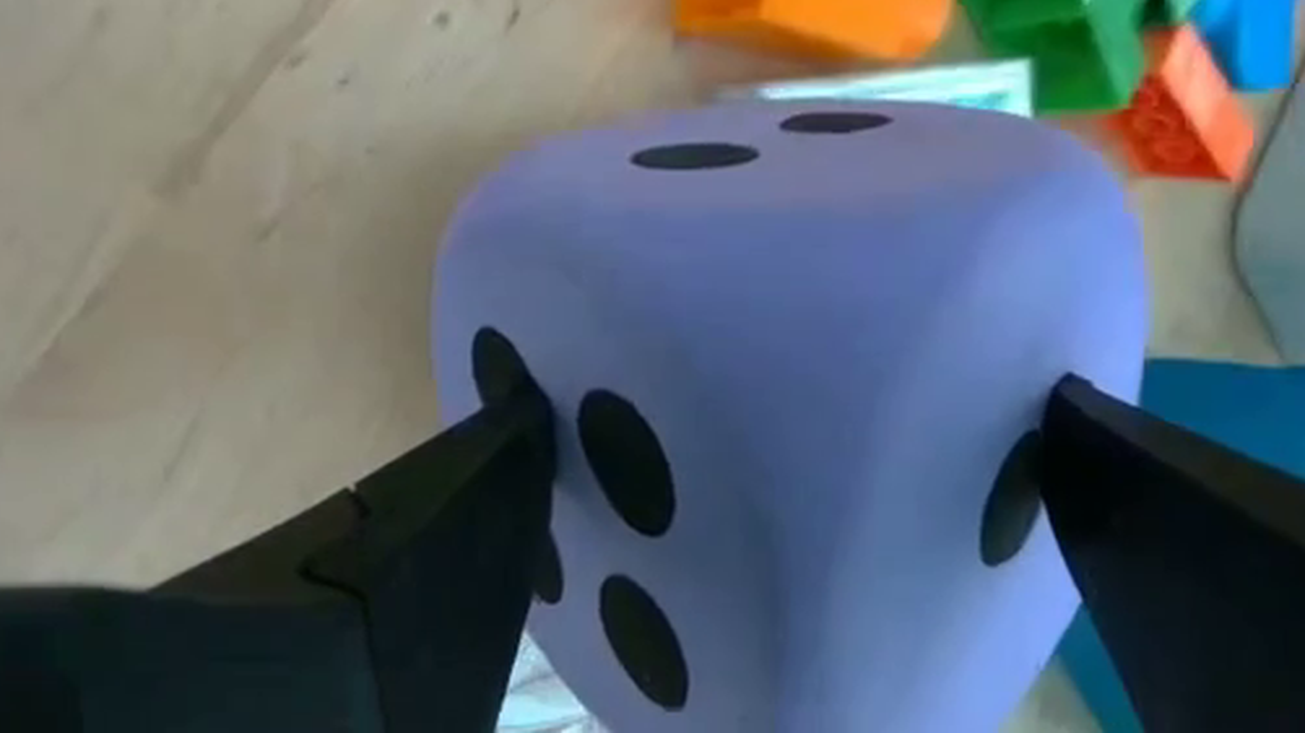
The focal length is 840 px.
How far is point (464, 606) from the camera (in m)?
0.075
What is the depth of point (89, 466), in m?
0.130
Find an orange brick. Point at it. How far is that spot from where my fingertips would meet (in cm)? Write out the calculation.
Where the fingertips would meet: at (793, 413), depth ≈ 10.9 cm
Orange brick: at (1184, 131), depth ≈ 26.3 cm
Forward = object depth - fingertip depth = 26.3 - 10.9 = 15.4 cm
Right of the fingertips ≈ 13.8 cm
Down from the fingertips ≈ -6.2 cm
Straight-line distance = sqrt(forward^2 + right^2 + down^2) = sqrt(15.4^2 + 13.8^2 + (-6.2)^2) = 21.6 cm
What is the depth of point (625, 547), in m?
0.091
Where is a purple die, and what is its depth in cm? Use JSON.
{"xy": [796, 287], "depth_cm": 7.9}
